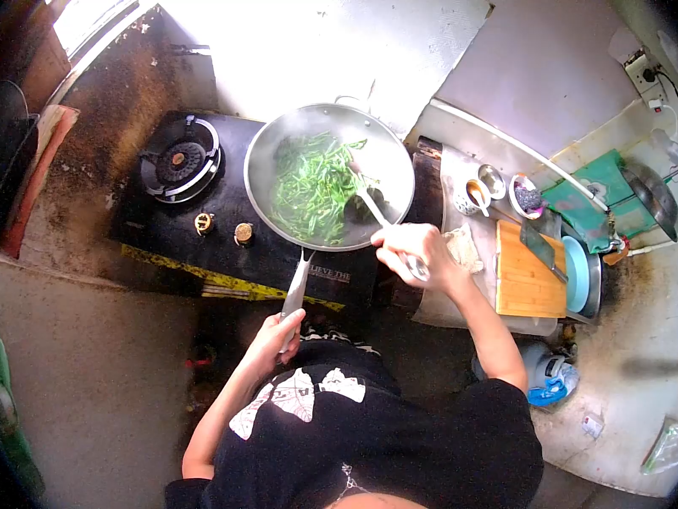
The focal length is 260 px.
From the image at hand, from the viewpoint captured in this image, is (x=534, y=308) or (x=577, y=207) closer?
(x=534, y=308)

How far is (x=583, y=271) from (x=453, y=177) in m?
0.887

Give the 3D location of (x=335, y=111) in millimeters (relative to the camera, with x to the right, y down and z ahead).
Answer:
(-10, -335, 548)

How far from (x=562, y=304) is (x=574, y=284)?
37.2 cm

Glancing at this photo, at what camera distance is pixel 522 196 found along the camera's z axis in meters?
0.660

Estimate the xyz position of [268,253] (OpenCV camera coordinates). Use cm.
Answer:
(-16.7, -0.2, 59.9)

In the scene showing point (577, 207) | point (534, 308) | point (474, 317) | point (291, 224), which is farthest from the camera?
point (577, 207)

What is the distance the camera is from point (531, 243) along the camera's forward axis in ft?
2.204

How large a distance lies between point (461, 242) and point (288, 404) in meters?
0.580

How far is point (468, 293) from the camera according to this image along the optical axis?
0.330 meters

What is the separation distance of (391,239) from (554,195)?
0.805m

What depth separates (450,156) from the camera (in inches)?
27.27

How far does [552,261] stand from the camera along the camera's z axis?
66.2 cm

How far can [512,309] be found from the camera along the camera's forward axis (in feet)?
1.926

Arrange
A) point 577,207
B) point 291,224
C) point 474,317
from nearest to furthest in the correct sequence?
point 474,317 → point 291,224 → point 577,207

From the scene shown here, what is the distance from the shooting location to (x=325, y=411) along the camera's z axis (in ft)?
0.958

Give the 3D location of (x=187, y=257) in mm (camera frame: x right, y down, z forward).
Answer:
(-399, 5, 604)

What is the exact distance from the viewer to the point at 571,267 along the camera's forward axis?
85.8 cm

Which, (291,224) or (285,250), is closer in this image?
(291,224)

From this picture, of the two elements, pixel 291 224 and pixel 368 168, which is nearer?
pixel 291 224

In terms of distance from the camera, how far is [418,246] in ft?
1.058

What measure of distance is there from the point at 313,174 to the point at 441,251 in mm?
353

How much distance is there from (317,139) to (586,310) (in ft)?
4.290
